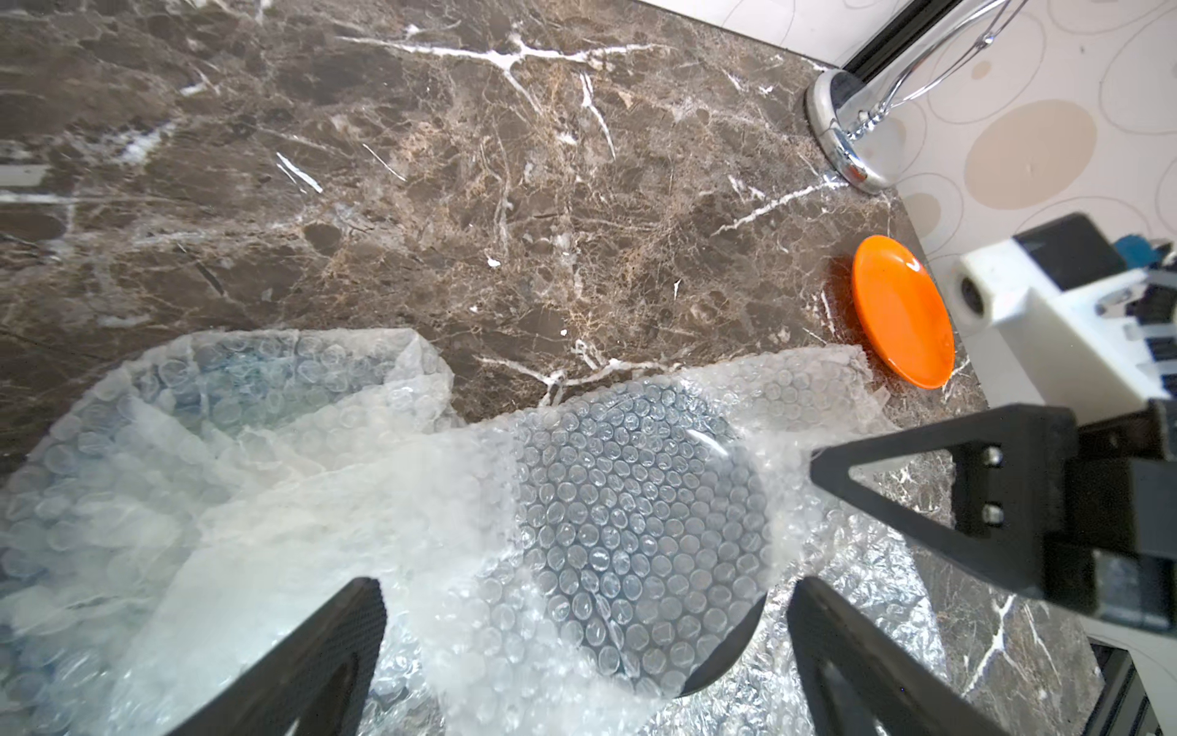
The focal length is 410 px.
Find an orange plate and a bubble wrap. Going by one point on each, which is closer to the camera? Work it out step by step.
Orange plate: at (897, 297), depth ≈ 42.5 cm
Bubble wrap: at (178, 522), depth ≈ 13.1 cm
Depths: 13.1 < 42.5
Closer: bubble wrap
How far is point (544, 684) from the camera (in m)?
0.168
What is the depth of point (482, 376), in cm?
22.4
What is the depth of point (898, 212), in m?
0.498
